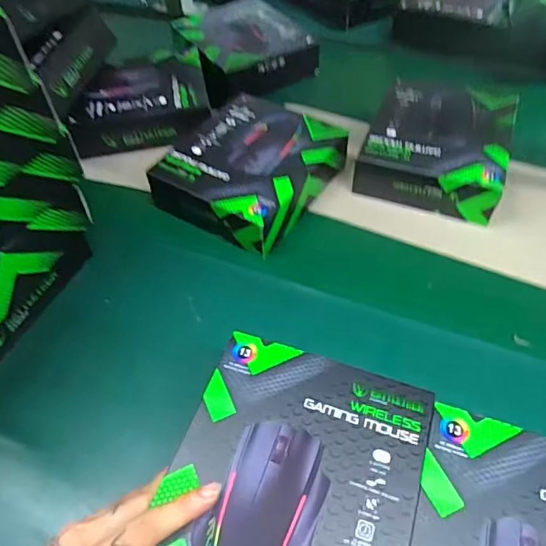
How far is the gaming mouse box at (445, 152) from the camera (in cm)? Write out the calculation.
Endpoints: (369, 127), (510, 162)
True span ≈ 17.5 cm
Span in the image = √((510 - 369)² + (162 - 127)²) = 145 px
Focal length ≈ 480 px
Depth = focal length · true span / span in the image = 480 · 17.5 / 145 = 57.9 cm
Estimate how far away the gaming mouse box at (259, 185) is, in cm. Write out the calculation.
Endpoints: (151, 196), (347, 133)
True span ≈ 24.1 cm
Span in the image = √((347 - 151)² + (196 - 133)²) = 206 px
Depth = focal length · true span / span in the image = 480 · 24.1 / 206 = 56.2 cm
